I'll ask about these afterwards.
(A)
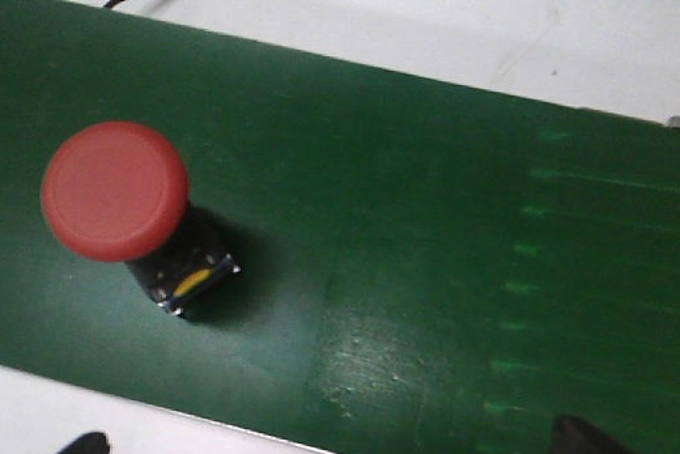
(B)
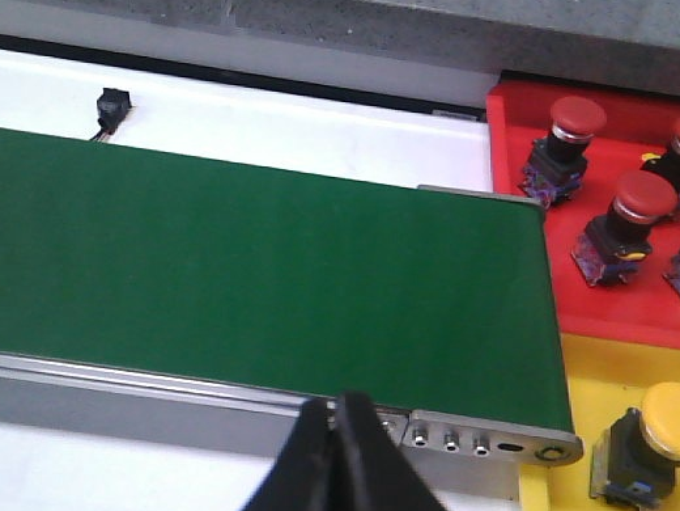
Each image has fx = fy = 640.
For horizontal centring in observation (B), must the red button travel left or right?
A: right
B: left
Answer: B
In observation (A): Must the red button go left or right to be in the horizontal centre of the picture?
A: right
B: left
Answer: A
